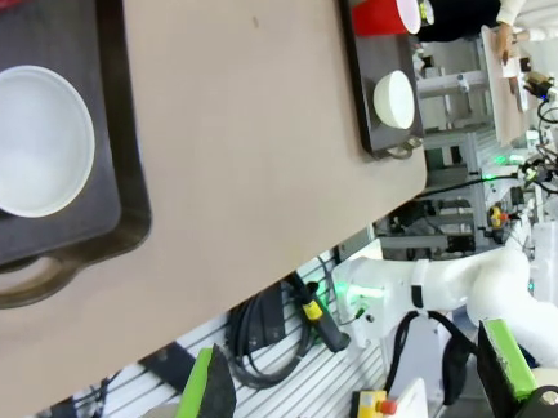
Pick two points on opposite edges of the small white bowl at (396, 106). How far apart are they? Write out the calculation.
Actual size ≈ 10.6 cm
Opposite edges: (394, 71), (394, 127)
Size in pixels = 127 - 71 = 56 px
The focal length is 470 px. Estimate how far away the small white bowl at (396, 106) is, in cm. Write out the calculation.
Distance from the camera = focal length * actual size / size in pixels = 470 * 10.6 / 56 = 89.0 cm
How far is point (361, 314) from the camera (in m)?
1.001
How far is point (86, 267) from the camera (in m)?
0.358
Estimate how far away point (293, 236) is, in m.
0.661
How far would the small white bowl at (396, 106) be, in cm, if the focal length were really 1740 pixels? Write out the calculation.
Distance from the camera = focal length * actual size / size in pixels = 1740 * 10.6 / 56 = 329.4 cm
